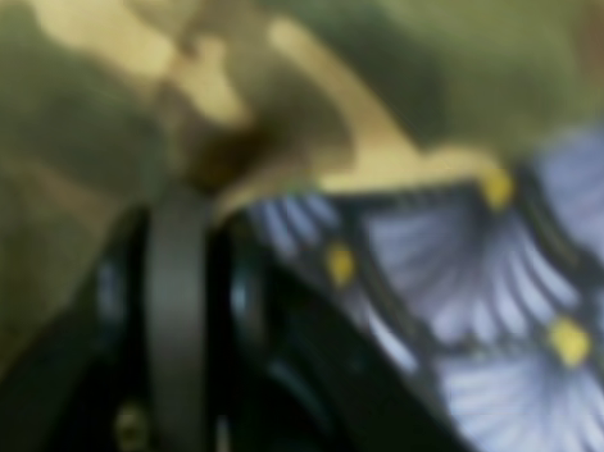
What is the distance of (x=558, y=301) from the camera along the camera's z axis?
0.389 feet

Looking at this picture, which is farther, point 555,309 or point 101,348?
point 555,309

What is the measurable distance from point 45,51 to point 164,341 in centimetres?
5.0

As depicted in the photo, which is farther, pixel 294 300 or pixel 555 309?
pixel 555 309

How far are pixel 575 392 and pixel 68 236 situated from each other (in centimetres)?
8.8

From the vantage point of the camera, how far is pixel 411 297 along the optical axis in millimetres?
120

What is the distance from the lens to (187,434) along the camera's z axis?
9.2 centimetres

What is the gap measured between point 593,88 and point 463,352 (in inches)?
1.77

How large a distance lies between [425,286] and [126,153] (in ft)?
0.174

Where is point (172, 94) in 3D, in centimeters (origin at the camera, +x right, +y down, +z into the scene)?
(-2.0, -1.9, 10.5)

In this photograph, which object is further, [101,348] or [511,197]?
[511,197]

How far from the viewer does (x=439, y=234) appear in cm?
11.7

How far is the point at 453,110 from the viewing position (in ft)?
0.337

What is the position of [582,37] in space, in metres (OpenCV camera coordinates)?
(0.036, -0.024, 0.100)

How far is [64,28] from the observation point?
0.105 m

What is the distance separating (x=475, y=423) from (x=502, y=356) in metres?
0.013

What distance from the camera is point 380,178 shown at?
4.18 inches

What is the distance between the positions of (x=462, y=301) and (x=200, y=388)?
5.0 centimetres

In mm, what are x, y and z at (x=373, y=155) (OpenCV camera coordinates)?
(10, -10, 105)

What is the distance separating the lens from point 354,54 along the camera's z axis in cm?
10.1

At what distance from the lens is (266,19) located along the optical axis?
102mm
